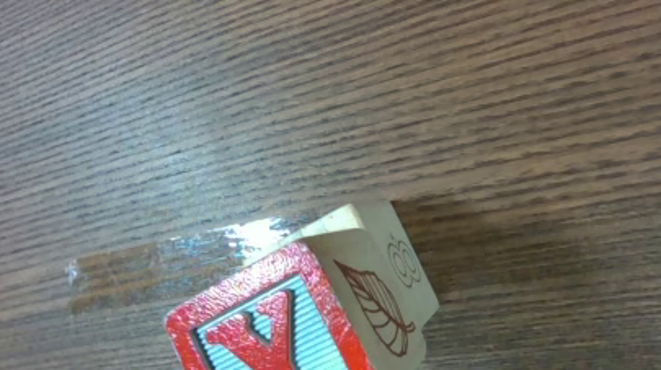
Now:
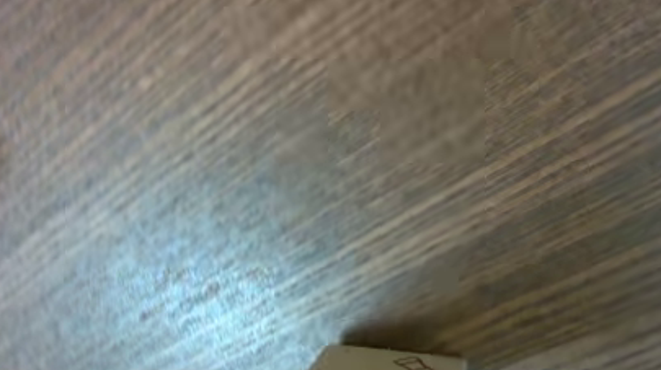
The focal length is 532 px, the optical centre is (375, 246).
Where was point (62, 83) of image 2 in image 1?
out of view
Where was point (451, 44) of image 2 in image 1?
out of view
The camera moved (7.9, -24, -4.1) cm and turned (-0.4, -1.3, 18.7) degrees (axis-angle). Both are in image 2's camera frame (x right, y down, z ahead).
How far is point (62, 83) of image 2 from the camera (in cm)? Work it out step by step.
Match in image 1: out of view, so can't triangulate
Estimated depth ≈ 12.5 cm
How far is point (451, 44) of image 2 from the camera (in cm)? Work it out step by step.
Match in image 1: out of view, so can't triangulate
Estimated depth ≈ 10.0 cm
